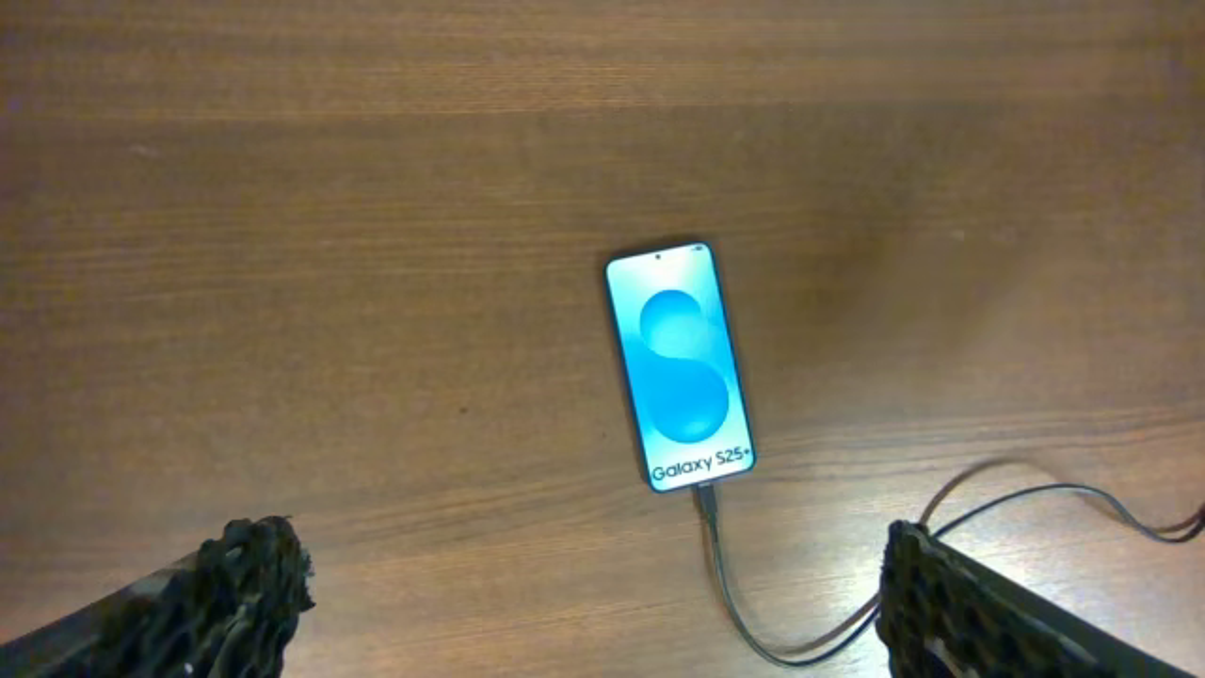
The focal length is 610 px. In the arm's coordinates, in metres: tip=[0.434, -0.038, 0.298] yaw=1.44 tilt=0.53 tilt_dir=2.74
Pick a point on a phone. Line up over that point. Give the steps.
Phone: at (663, 283)
Where the gripper would land: (530, 415)
Offset right in the picture ≈ 0.085 m
Offset up in the picture ≈ 0.088 m
Picture right, in the arm's axes = (cos(yaw), sin(yaw)) = (cos(1.44), sin(1.44)) = (0.130, 0.991)
Picture up, in the arm's axes = (-sin(yaw), cos(yaw)) = (-0.991, 0.130)
Move = offset right × picture right + offset up × picture up = 0.085 × (0.130, 0.991) + 0.088 × (-0.991, 0.130) = (-0.076, 0.096) m
New position = tip + move = (0.434, -0.038) + (-0.076, 0.096) = (0.358, 0.058) m
Length of the move = √((-0.076)² + 0.096²) = 0.122 m
Lined up before moving (within 0.02 m)? 0.122 ≥ 0.02, so no
